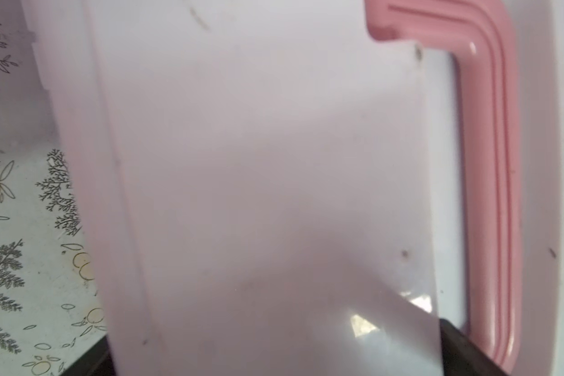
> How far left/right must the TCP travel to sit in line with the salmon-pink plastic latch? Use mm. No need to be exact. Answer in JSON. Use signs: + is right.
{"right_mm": 35}
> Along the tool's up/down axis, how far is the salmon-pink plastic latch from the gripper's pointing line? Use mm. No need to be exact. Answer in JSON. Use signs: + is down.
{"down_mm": -86}
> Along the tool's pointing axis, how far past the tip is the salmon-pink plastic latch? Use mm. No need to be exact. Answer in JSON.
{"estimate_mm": 19}
